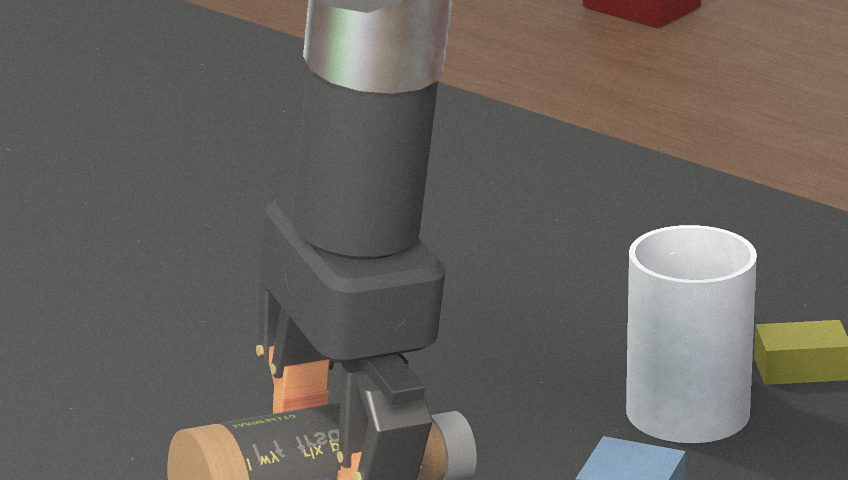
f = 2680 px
Pixel (668,426) — depth? Tell me briefly. Answer: Estimated at 1.38 metres.
I need to know: is the block at (801,352) over 0.9 metres from the camera? Answer yes or no. Answer: Yes
Check which of pixel (400,430) and the mug at (690,333) is farther from the camera. Tell me briefly. Answer: The mug at (690,333) is more distant.
Compute the depth of pixel (646,414) in camera coordinates. Tell me briefly. Answer: Close to 1.39 metres.
How far away from the viewer does pixel (218,77) sit? Tell me briefly. Answer: I'd say 1.83 metres.
Using depth, how far is pixel (400,430) from the mug at (690,333)? Tell me briefly. Answer: It's about 0.36 metres.
Pixel (669,298): more than 2 metres from the lens or not? Answer yes or no. Answer: No
